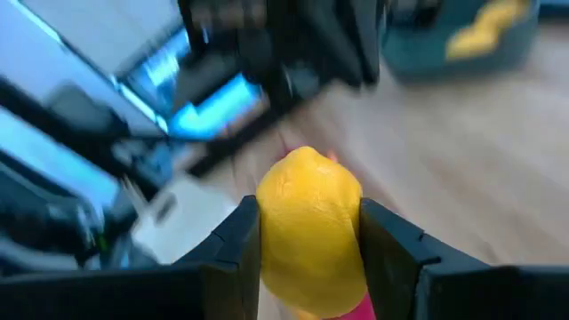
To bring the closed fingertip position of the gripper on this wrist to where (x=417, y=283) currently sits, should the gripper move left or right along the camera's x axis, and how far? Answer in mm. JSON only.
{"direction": "right", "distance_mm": 17}

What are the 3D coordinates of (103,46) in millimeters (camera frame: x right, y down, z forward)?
(-1793, -1088, 2728)

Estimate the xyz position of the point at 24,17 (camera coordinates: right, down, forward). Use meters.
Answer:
(-2.287, -1.226, 2.449)

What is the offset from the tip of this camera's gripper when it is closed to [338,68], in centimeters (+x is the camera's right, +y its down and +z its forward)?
(1.4, -6.6, 4.0)

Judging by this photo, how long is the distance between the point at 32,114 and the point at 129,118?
295.7 cm

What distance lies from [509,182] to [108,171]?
0.65 meters

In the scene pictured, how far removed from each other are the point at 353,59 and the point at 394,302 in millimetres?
111

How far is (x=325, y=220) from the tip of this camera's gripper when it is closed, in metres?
0.02

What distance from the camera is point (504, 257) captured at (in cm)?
25.6

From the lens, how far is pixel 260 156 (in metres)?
0.58

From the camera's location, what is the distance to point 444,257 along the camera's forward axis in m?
0.06

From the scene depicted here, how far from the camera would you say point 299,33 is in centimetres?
17.9

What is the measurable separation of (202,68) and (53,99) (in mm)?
2541

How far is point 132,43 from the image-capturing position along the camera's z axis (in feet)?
9.13

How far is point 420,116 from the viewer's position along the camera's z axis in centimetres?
41.6

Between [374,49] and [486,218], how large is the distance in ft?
0.77

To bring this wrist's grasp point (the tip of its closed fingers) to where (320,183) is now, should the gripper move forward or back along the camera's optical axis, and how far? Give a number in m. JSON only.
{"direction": "back", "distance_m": 0.018}

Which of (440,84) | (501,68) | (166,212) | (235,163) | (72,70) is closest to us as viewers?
(501,68)

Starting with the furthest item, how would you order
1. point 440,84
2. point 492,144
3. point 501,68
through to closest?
1. point 440,84
2. point 501,68
3. point 492,144

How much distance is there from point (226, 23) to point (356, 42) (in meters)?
0.09

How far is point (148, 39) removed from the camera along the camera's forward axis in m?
2.81

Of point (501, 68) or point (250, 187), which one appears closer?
point (501, 68)

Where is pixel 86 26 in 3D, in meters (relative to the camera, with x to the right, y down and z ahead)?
(-1.875, -1.231, 2.612)

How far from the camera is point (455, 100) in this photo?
0.40m

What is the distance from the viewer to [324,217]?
8.8 centimetres

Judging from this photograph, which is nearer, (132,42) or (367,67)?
(367,67)

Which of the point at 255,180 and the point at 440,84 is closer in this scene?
the point at 440,84
